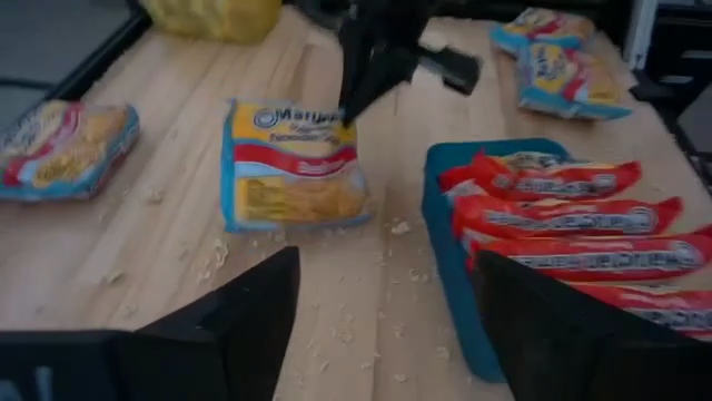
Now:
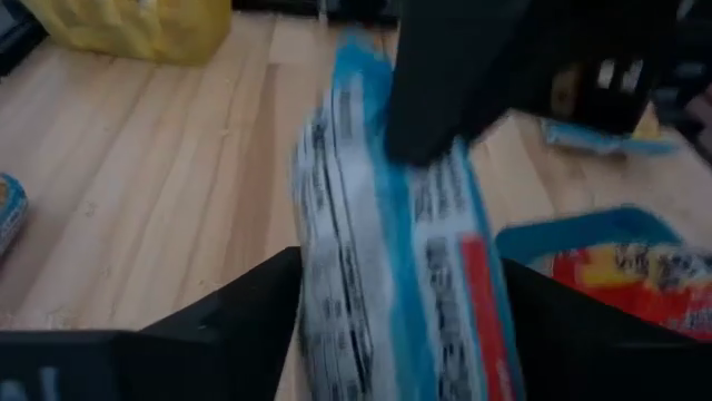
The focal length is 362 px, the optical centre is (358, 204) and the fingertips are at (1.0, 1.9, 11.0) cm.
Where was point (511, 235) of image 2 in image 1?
[443, 148]
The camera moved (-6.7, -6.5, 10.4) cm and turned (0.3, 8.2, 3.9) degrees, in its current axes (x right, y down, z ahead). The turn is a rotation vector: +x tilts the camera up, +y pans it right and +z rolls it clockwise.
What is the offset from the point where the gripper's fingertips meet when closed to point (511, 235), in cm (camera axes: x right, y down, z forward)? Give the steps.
Match in image 1: (443, 148)
Lens distortion: small
With the camera's turn undone = (443, 148) rotated by (-0.3, -8.2, -3.9) degrees = (386, 147)
Shift in x = 386 − 511 = -125 px
Pixels from centre = 386 − 358 = 28 px
Depth = (focal length × move right − pixels from centre × move ahead) / shift = (362 × (-6.7) − 28 × 10.4) / (-125) = (-2425.4 − 291.2) / (-125) = -2716.6 / (-125) = 21.7 cm
Right of the camera = (x − centre x) × depth / focal length = (511 − 358) × 21.7 / 362 = 9.2 cm
Down from the camera = (y − centre y) × depth / focal length = (235 − 204) × 21.7 / 362 = 1.9 cm
From the fingertips = (right, down, depth) − fingertips = (9.2, 1.9, 21.7) − (1.0, 1.9, 11.0) = (8.2, 0.0, 10.7) cm
Between the fingers? no
